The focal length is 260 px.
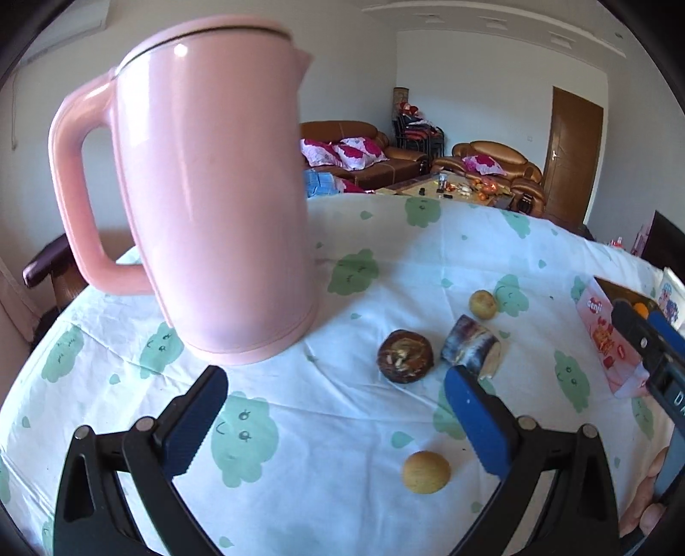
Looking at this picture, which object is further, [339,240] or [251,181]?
[339,240]

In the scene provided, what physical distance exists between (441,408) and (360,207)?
0.749 ft

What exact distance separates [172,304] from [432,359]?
0.190m

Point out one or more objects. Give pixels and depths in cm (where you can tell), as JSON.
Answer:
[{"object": "dark brown fruit", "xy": [405, 356], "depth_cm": 16.3}, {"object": "desk", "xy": [299, 428], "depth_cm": 14.3}, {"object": "small yellowish fruit", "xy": [483, 304], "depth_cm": 21.8}, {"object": "pink tin", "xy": [600, 338]}, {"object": "pink kettle", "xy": [205, 192], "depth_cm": 12.1}]

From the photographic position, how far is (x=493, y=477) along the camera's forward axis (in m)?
0.107

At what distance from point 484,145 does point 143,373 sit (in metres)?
4.174

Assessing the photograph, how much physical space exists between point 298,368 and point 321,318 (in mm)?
57

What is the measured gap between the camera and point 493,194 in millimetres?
1783

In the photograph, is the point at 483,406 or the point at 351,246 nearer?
the point at 483,406

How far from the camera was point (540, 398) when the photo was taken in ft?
0.490

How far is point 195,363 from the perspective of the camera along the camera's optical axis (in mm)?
179

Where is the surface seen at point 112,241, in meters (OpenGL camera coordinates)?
(-1.874, 0.339, -1.515)

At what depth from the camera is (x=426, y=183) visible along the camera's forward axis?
6.136ft

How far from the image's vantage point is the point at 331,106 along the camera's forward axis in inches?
110.97

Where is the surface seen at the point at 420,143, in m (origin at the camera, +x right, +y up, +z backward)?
(1.166, 2.010, -3.432)

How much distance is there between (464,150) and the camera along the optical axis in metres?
3.217

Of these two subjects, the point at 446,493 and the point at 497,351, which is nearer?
the point at 446,493

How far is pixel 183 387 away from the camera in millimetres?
159
